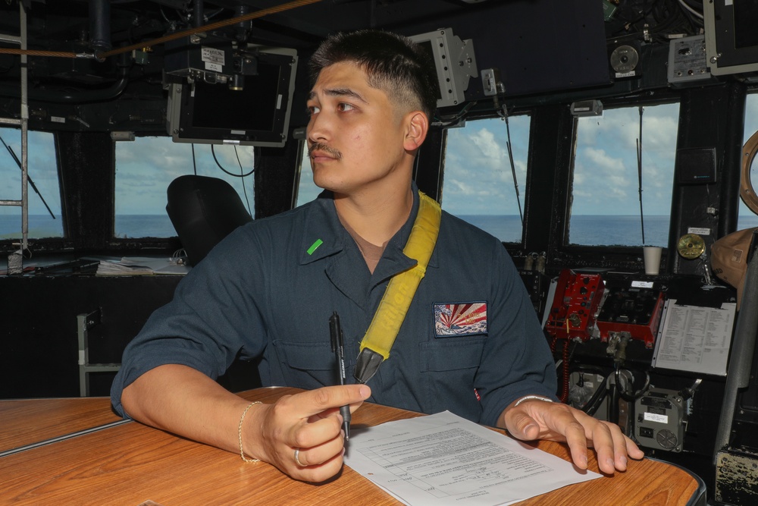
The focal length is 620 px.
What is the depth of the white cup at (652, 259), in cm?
320.7
